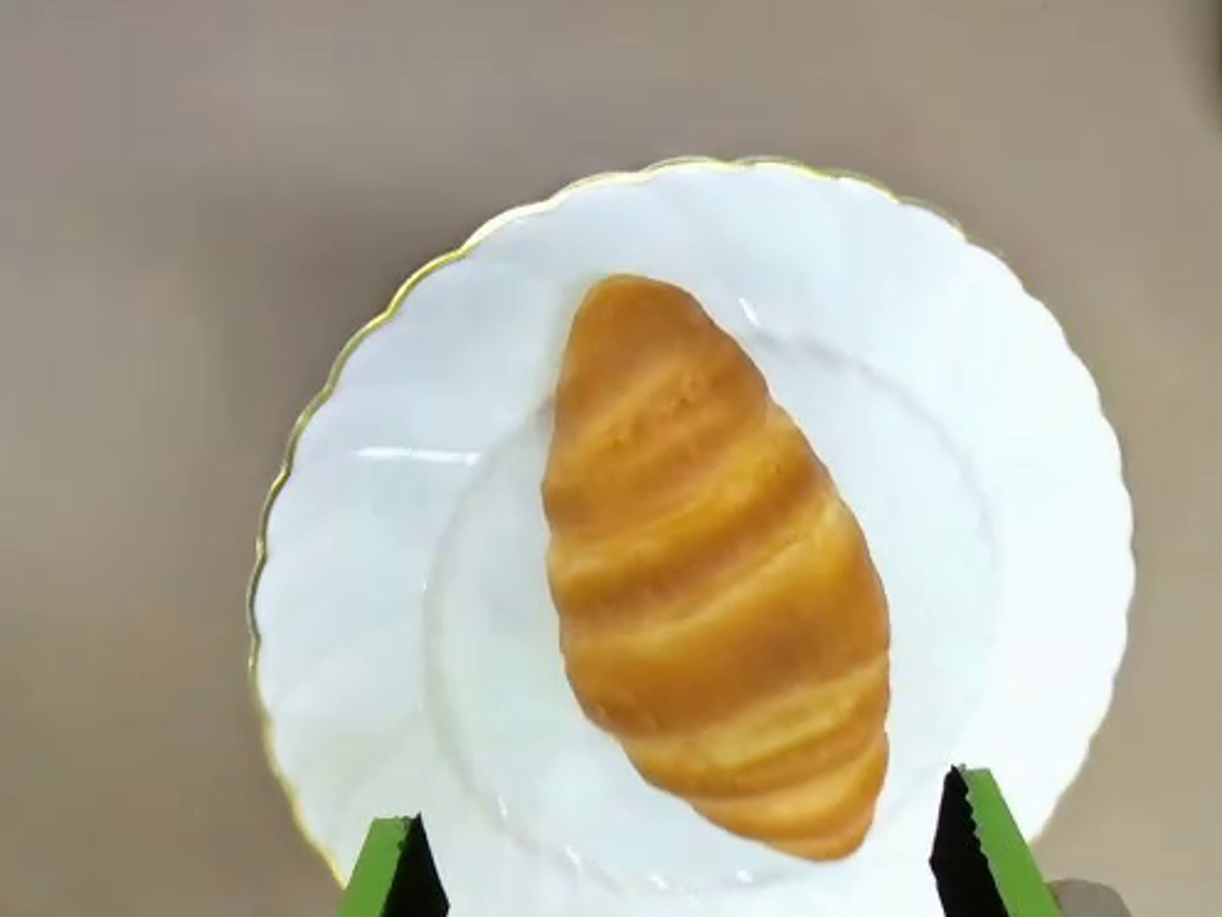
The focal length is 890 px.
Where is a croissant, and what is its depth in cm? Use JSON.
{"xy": [713, 590], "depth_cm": 16.8}
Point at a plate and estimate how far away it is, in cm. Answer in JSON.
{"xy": [351, 580], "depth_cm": 19.0}
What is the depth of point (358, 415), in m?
0.178
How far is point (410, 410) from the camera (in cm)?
18.0
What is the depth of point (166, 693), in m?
0.205
